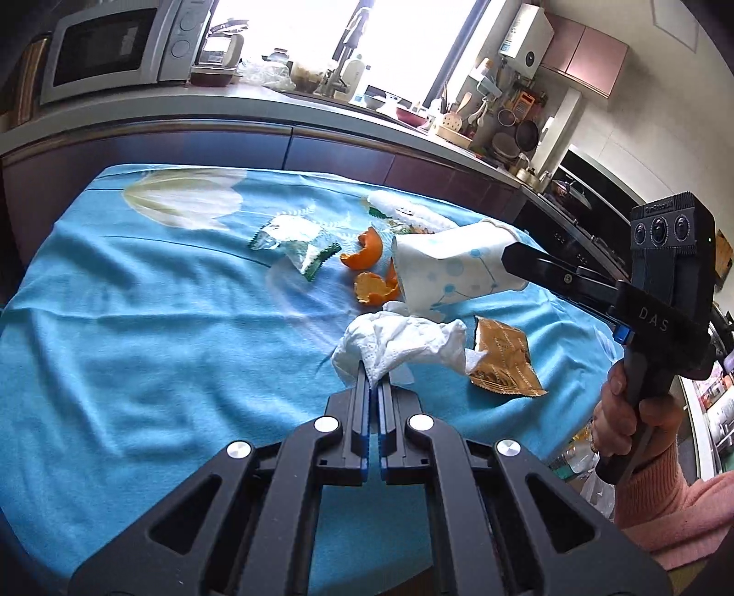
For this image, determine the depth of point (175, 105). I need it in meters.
roughly 0.34 meters
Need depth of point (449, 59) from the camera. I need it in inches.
roughly 49 inches
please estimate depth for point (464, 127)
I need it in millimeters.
roughly 1473 millimeters
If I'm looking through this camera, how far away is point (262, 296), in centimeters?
roughly 20 centimeters
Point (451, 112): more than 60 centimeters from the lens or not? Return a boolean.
true
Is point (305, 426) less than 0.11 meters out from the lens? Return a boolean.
true
